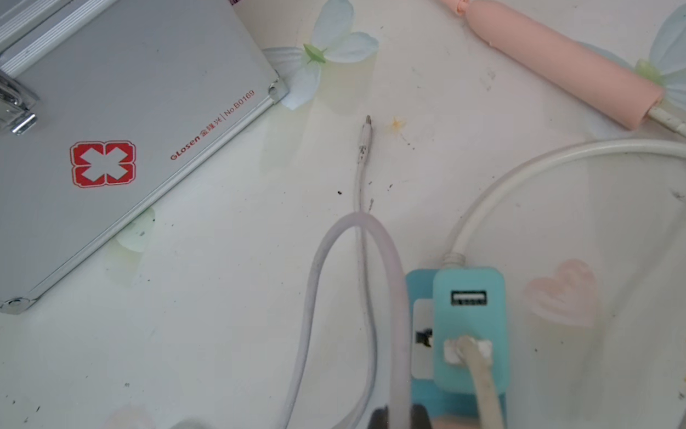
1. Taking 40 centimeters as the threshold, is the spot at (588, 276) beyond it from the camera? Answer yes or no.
No
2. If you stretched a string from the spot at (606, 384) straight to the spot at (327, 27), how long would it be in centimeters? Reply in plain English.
Estimated: 29.6 centimeters.
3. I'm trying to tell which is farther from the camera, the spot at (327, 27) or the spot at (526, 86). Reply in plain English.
It's the spot at (327, 27).
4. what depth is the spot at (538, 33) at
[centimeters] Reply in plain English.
I'd estimate 21.4 centimeters.
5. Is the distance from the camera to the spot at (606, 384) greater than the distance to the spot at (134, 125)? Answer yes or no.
No
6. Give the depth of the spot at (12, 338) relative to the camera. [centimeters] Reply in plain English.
I'd estimate 29.2 centimeters.
